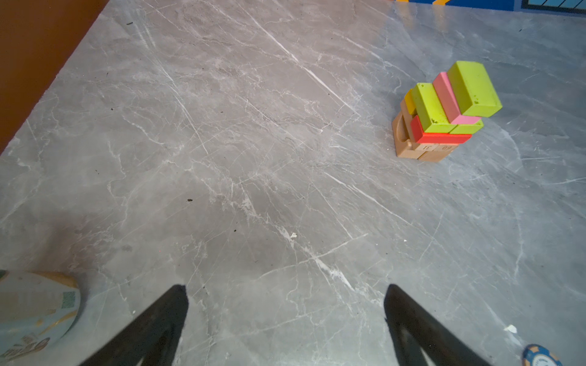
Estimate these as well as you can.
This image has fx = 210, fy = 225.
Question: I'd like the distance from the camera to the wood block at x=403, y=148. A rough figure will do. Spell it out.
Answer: Two hundred eighty-two millimetres.

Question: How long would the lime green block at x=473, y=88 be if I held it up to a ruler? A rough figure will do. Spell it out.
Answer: Sixty-four millimetres.

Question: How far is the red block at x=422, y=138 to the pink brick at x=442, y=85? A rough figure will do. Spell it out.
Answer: Fifty-nine millimetres.

